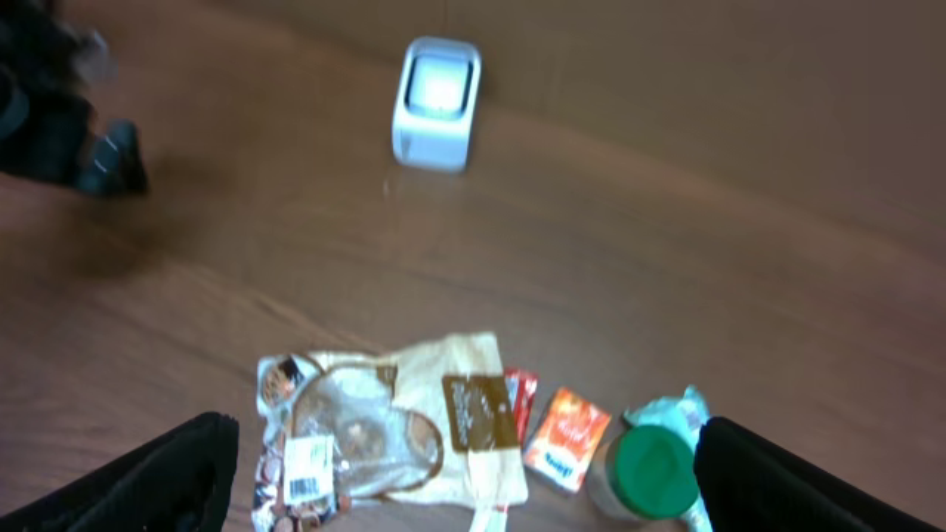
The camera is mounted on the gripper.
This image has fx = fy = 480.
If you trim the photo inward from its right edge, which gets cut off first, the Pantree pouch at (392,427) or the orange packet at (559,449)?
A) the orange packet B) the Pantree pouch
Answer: A
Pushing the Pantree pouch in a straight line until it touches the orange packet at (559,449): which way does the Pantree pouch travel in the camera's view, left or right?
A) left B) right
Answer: B
